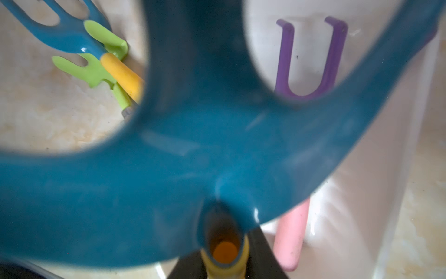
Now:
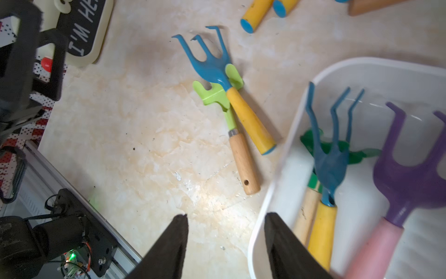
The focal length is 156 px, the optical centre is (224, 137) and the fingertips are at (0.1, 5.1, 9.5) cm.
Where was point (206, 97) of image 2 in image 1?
[90, 77]
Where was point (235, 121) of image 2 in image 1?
[126, 97]
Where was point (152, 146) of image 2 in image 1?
[48, 156]
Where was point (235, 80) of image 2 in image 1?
[114, 46]
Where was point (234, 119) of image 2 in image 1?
[124, 96]
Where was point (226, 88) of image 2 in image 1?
[98, 56]
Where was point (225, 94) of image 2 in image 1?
[101, 65]
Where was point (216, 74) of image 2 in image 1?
[78, 40]
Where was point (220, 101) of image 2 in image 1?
[106, 77]
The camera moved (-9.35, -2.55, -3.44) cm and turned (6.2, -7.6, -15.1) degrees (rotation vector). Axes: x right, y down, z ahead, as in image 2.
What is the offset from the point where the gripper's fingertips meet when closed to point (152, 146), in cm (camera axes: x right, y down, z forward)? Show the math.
Match in image 1: (48, 156)
Lens distortion: small
With the camera's turn undone = (48, 156) rotated by (-6.2, 7.6, 15.1) degrees = (87, 131)
Disparity in x = 87 − 152 = -65 px
Pixels from centre = 87 − 224 = -137 px
Depth = (focal length × move right − pixels from centre × move ahead) / disparity = (156 × (-9.35) − (-137) × (-3.44)) / (-65) = (-1458.6 − 471.28) / (-65) = -1929.88 / (-65) = 29.7 cm
Right of the camera = (x − centre x) × depth / focal length = (152 − 224) × 29.7 / 156 = -13.7 cm
Down from the camera = (y − centre y) × depth / focal length = (146 − 137) × 29.7 / 156 = 1.7 cm
Offset = (right, down, depth) − fingertips = (-13.7, 1.7, 29.7) − (0.1, 5.1, 9.5) = (-13.8, -3.4, 20.2) cm
Between the fingers? no
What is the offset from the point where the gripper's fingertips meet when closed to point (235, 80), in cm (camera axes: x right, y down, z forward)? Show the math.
Match in image 1: (114, 46)
Lens distortion: small
With the camera's turn undone = (114, 46) rotated by (-6.2, 7.6, 15.1) degrees = (169, 53)
Disparity in x = 169 − 235 = -66 px
Pixels from centre = 169 − 224 = -55 px
Depth = (focal length × move right − pixels from centre × move ahead) / disparity = (156 × (-9.35) − (-55) × (-3.44)) / (-66) = (-1458.6 − 189.2) / (-66) = -1647.8 / (-66) = 25.0 cm
Right of the camera ≈ 1.7 cm
Down from the camera ≈ -8.4 cm
Offset = (right, down, depth) − fingertips = (1.7, -8.4, 25.0) − (0.1, 5.1, 9.5) = (1.6, -13.5, 15.5) cm
Between the fingers? no
